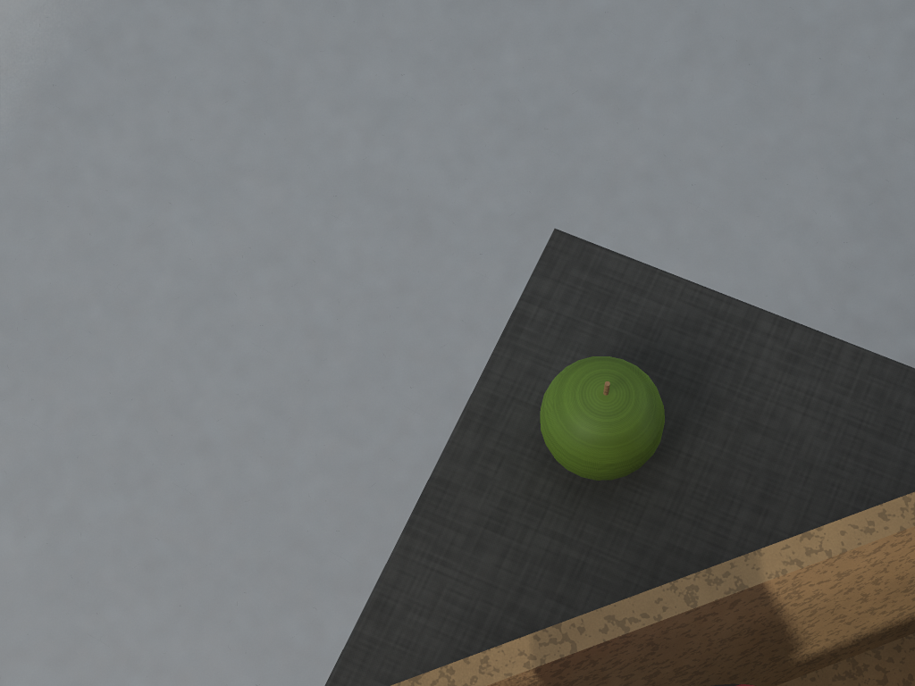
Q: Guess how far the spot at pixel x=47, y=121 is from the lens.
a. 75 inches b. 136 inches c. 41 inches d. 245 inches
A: a
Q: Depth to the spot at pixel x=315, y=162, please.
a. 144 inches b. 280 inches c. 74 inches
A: c
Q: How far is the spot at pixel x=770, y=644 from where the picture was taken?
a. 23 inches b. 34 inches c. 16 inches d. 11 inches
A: b
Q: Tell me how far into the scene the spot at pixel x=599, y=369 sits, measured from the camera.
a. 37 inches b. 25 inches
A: a
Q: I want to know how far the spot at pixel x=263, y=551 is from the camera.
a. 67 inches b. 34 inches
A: a
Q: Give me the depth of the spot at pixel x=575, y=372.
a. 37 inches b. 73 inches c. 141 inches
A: a
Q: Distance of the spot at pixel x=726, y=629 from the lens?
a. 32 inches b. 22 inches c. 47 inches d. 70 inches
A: a
